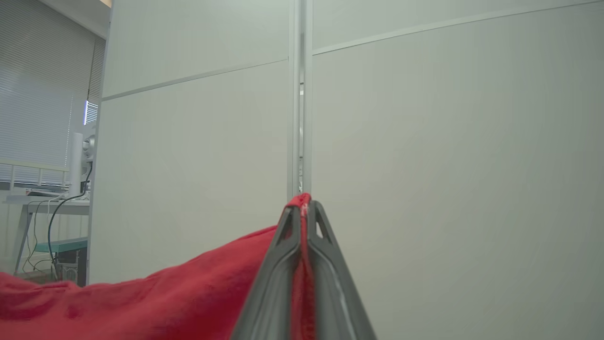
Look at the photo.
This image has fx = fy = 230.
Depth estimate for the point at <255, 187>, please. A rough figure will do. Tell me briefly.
About 0.76 m from the camera.
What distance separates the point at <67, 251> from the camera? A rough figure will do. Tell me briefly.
Maybe 1.44 m.
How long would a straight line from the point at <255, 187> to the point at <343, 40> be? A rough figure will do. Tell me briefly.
Roughly 0.54 m in a straight line.
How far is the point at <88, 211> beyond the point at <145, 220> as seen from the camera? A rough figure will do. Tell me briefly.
Something like 0.19 m.
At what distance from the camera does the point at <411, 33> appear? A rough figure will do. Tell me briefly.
0.65 m.
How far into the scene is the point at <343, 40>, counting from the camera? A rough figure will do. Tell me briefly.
Around 0.71 m.
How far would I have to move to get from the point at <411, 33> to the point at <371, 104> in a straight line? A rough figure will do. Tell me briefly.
Looks like 0.23 m.
